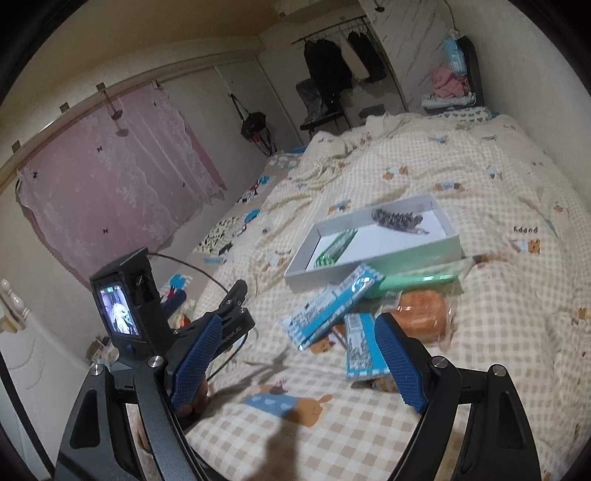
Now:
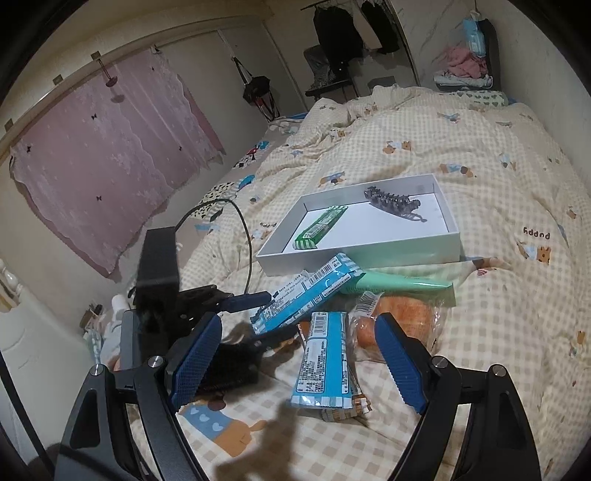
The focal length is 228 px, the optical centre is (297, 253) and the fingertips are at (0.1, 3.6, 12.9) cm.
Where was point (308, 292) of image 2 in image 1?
[339, 298]
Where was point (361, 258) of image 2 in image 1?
[379, 266]
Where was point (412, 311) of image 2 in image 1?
[430, 299]
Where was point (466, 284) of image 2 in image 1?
[469, 277]
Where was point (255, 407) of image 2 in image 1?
[316, 388]
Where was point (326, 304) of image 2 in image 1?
[354, 308]
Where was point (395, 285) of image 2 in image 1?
[412, 283]
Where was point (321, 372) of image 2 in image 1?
[367, 353]
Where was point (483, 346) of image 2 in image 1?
[492, 320]
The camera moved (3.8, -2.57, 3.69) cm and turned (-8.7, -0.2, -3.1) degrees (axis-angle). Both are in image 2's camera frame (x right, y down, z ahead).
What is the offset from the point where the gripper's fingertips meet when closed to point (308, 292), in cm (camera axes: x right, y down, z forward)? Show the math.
Match in image 1: (339, 298)
Lens distortion: small
Without the rotation = (339, 298) rotated by (8.7, 0.2, 3.1) degrees = (338, 265)
Disparity in x = 338 - 308 = 30 px
Pixels from centre = 338 - 297 = 41 px
Depth = (focal length * move right - pixels from centre * move ahead) / disparity = (228 * 3.8 - 41 * 3.69) / 30 = (866.4 - 151.29) / 30 = 715.11 / 30 = 23.8 cm
Right of the camera = (x - centre x) * depth / focal length = (308 - 297) * 23.8 / 228 = 1.1 cm
Down from the camera = (y - centre y) * depth / focal length = (292 - 253) * 23.8 / 228 = 4.1 cm
From the fingertips = (right, down, depth) - fingertips = (1.1, 4.1, 23.8) - (0.1, 3.6, 12.9) = (1.0, 0.5, 10.9) cm
If I closed now, would that point be between the fingertips? no
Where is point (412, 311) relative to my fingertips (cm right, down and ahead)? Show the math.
Match in image 1: (430, 299)
Lens distortion: noticeable, but triangulation still works here
Without the rotation = (430, 299) rotated by (8.7, 0.2, 3.1) degrees = (427, 271)
Disparity in y = 271 - 311 = -40 px
Pixels from centre = 271 - 253 = 18 px
Depth = (focal length * move down - pixels from centre * move ahead) / disparity = (228 * (-2.57) - 18 * 3.69) / (-40) = (-585.96 - 66.42) / (-40) = -652.38 / (-40) = 16.3 cm
Right of the camera ≈ 9.3 cm
Down from the camera ≈ 4.6 cm
From the fingertips = (right, down, depth) - fingertips = (9.3, 4.6, 16.3) - (0.1, 3.6, 12.9) = (9.2, 1.0, 3.4) cm
If I closed now, would that point be between the fingertips? no
